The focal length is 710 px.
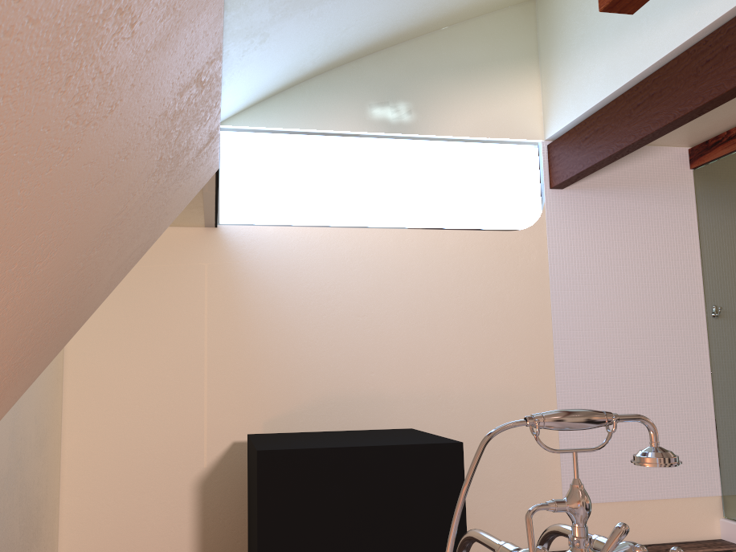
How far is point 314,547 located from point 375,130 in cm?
252

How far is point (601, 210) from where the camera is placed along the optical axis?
15.1ft

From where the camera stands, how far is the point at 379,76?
446 cm

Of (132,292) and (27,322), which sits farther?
(132,292)

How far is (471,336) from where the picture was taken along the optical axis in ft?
14.0

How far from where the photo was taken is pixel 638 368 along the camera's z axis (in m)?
4.47

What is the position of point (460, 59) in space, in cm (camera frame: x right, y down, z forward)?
(59, -138, 460)

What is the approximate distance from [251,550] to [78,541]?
112 centimetres

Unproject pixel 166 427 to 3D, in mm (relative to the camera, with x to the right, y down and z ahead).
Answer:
(-1097, 823, 3832)

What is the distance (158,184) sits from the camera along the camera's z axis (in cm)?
126

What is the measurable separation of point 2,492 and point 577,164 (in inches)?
133

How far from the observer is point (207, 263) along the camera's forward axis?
401 cm

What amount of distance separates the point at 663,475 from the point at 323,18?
132 inches

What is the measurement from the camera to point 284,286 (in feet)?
13.4

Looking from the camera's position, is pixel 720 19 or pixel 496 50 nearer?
pixel 720 19

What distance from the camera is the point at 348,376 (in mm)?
4079

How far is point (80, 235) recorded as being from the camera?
1.07 m

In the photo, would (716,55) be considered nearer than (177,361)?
Yes

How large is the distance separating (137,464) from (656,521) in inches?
122

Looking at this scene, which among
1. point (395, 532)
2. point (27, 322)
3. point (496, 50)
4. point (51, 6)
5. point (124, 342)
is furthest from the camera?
point (496, 50)

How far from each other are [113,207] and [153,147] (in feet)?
0.39

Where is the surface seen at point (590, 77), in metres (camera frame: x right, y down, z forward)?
(1.25, -1.12, 4.08)

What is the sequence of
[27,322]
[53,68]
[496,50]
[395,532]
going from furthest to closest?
[496,50] > [395,532] > [27,322] > [53,68]
